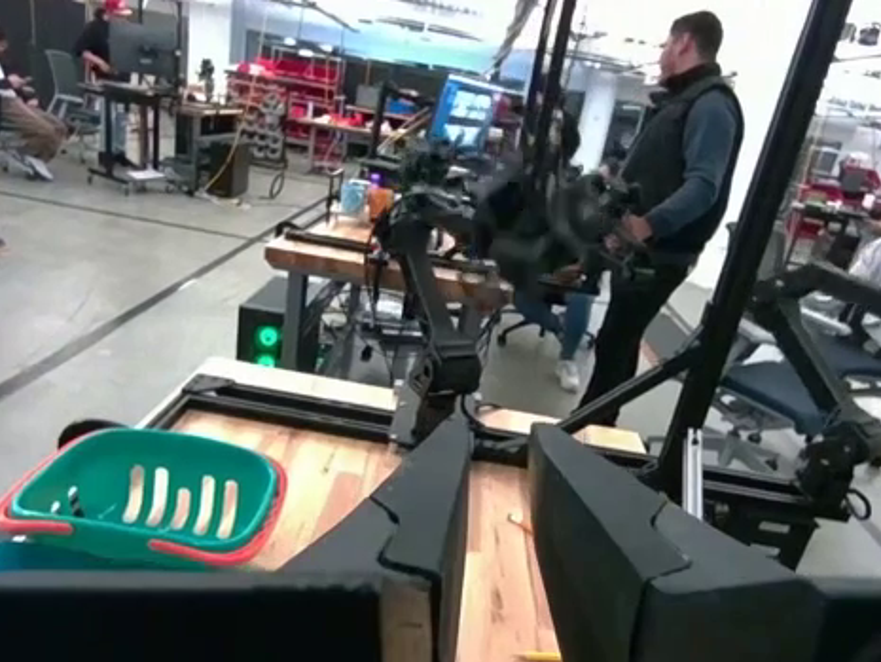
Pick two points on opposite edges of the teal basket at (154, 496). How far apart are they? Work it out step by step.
Physical size ~ 24.1 cm
Opposite edges: (16, 485), (280, 506)
Size in the image = sqrt((280 - 16)**2 + (506 - 485)**2) = 265 px
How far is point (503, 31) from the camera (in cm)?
484.5
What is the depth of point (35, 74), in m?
5.047
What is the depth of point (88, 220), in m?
4.741
